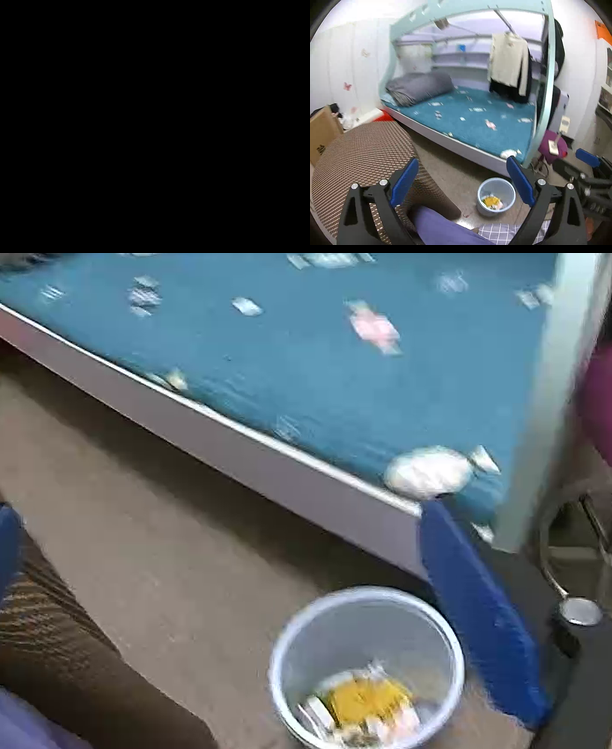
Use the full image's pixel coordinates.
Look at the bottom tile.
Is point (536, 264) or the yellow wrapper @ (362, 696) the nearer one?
the yellow wrapper @ (362, 696)

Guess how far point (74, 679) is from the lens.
52.3 cm

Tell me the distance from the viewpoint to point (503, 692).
8.5 cm

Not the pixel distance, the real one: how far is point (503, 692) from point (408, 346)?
83.3 cm

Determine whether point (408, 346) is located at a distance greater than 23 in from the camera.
yep

